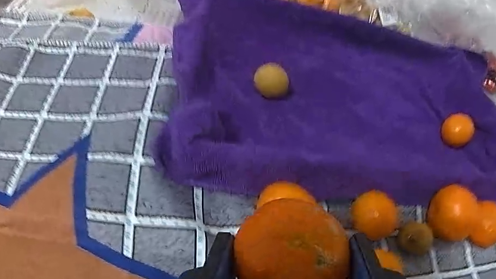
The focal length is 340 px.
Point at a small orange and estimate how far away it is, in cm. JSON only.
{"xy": [458, 129], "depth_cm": 29.7}
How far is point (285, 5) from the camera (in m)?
0.32
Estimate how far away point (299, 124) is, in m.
0.26
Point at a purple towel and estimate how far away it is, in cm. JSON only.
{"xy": [351, 117], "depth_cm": 28.8}
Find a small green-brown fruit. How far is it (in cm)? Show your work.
Pixel: (271, 80)
Edge pixels: (253, 81), (289, 81)
Span in pixels = 289 - 253 = 36 px
Physical span ~ 2.8 cm
Distance from the camera = focal length * physical span / span in pixels = 340 * 2.8 / 36 = 26.4 cm
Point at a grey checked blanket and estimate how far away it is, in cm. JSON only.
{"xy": [24, 117], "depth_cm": 18.8}
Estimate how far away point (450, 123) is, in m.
0.30
